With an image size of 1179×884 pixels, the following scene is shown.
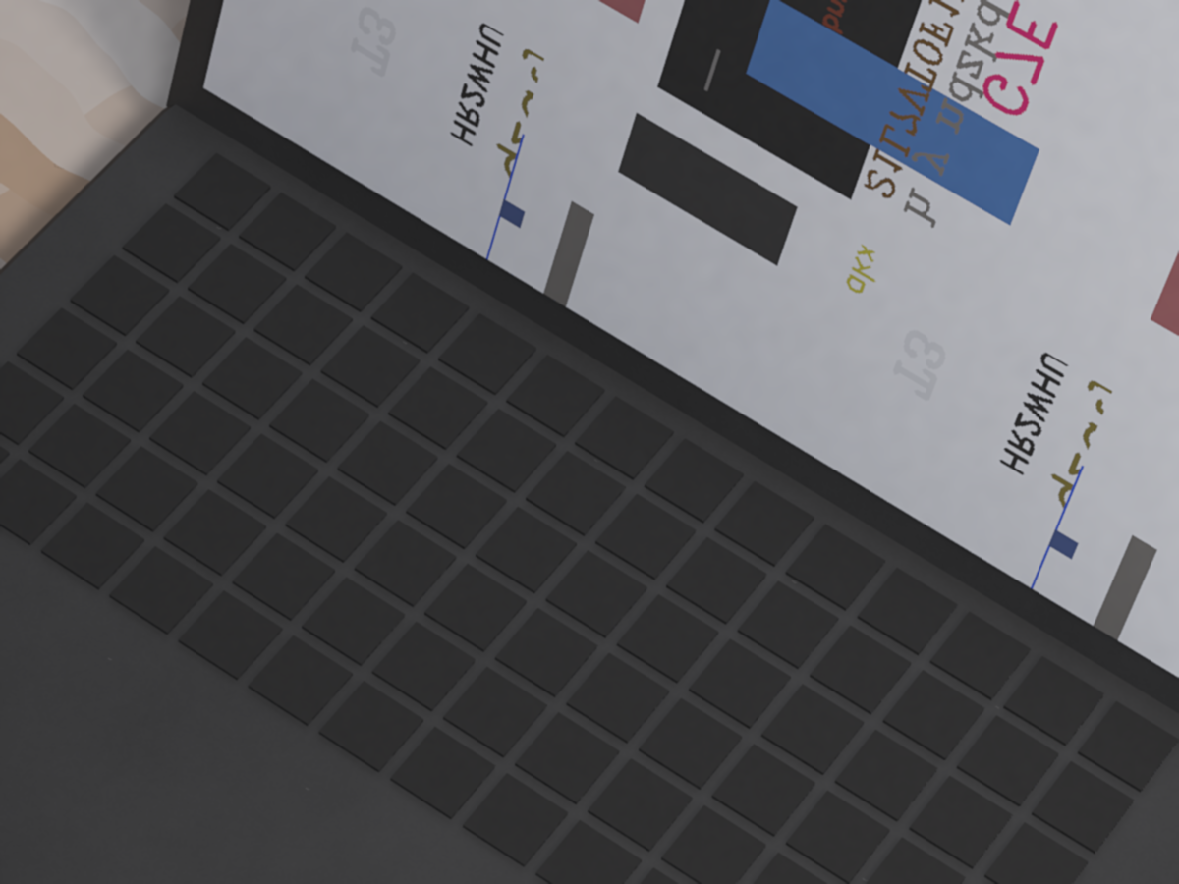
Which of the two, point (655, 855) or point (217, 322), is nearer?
point (655, 855)

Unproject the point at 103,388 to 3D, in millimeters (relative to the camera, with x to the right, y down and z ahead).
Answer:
(-109, -12, 984)

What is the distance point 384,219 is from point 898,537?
0.143m

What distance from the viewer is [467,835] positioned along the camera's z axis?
3.037ft

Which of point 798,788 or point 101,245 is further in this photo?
point 101,245

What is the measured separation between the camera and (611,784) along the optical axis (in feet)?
3.064

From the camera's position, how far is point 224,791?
92.8 cm

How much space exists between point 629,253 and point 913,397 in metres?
0.074

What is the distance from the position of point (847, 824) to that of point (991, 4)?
17.6cm

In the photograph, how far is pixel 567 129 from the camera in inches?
38.28

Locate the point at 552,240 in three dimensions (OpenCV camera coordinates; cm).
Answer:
(-0.8, -4.5, 98.9)

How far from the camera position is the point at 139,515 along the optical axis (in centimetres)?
96.5

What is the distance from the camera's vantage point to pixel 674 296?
3.206 ft

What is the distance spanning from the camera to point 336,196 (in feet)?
3.344

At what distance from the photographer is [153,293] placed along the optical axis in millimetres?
1000

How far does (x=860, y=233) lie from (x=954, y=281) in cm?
2.4

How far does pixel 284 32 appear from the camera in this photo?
3.295ft

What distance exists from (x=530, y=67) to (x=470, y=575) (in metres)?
0.113

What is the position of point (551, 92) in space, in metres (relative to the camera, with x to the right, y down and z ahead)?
(-0.008, -0.077, 0.970)

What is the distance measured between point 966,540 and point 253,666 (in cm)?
15.8

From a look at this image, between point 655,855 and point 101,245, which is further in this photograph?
point 101,245
